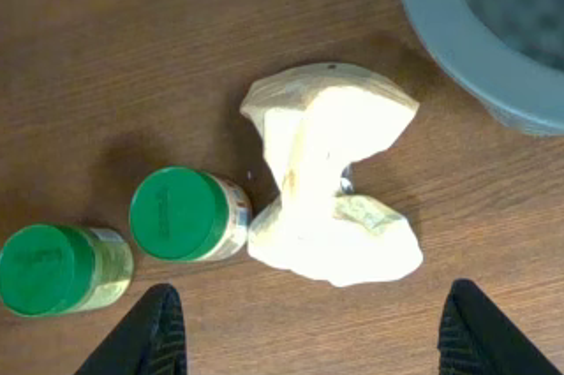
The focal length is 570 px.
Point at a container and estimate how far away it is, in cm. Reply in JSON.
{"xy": [66, 264], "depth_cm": 40.6}
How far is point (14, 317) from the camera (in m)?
0.498
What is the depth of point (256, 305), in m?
0.459
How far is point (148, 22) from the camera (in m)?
0.540
